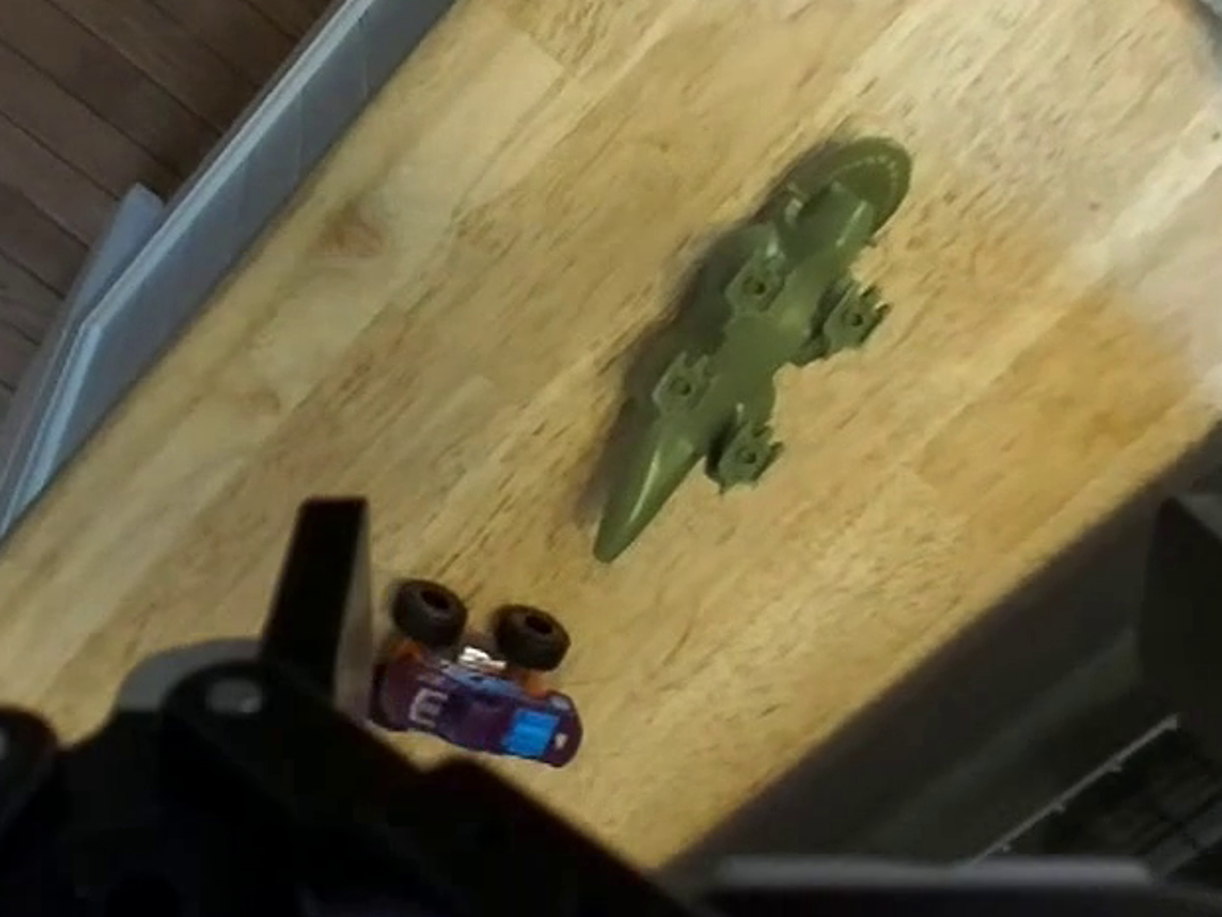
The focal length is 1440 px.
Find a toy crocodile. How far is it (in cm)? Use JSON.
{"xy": [775, 312], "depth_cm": 45.5}
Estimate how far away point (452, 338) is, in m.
0.503
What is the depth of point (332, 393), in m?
0.509
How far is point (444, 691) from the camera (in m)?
0.528
